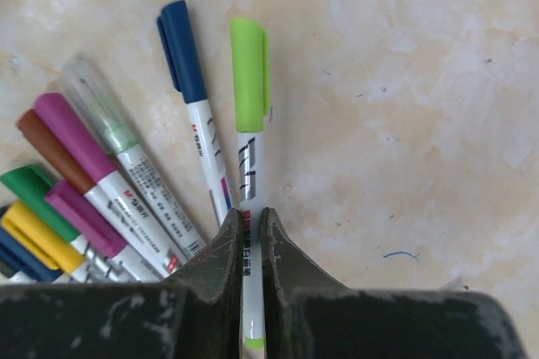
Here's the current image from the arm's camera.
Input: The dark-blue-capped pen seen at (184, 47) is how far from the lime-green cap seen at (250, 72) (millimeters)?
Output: 36mm
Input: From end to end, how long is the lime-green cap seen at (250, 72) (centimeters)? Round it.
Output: 4cm
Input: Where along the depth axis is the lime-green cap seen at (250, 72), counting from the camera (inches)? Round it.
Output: 5in
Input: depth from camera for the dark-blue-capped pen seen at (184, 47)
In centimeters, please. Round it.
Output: 15cm
